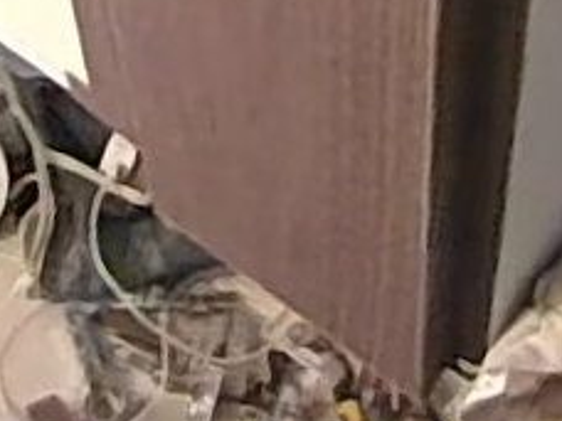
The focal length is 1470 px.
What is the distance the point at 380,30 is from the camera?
0.46m

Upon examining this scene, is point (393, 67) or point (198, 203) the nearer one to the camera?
point (393, 67)

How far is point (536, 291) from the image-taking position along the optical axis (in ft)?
1.90

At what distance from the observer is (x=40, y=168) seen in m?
1.34

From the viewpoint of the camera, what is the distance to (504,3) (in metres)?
0.44

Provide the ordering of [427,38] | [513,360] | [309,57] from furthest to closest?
[513,360]
[309,57]
[427,38]

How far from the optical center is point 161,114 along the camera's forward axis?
0.62 m

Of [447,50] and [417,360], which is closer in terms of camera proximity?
[447,50]

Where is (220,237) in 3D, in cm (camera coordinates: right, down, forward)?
(-2.7, 1.2, 64.6)

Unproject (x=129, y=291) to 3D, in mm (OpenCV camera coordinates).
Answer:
(-135, 72, 1307)

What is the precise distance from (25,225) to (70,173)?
8.2cm

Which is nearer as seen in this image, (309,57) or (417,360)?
(309,57)

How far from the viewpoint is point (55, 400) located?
130.4 centimetres

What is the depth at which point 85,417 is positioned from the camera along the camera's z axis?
4.246 feet

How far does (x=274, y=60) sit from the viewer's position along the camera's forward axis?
52.1 cm

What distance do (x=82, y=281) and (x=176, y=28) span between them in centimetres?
80.1

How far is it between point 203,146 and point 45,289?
760mm

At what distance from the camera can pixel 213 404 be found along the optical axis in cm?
128.5

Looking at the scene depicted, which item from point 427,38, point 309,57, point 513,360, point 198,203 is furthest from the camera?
point 198,203

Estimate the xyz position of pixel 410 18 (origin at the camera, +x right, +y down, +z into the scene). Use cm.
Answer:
(3.9, -5.8, 44.7)

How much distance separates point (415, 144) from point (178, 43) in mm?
120

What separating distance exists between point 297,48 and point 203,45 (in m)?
0.06

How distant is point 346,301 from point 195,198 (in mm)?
84
